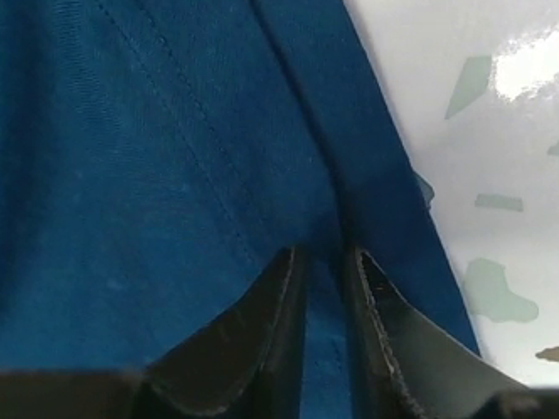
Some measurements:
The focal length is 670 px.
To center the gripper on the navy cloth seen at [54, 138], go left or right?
Left
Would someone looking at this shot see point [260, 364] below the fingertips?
Yes
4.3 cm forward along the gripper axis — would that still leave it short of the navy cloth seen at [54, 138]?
No
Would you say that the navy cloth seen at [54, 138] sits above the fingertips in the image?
Yes
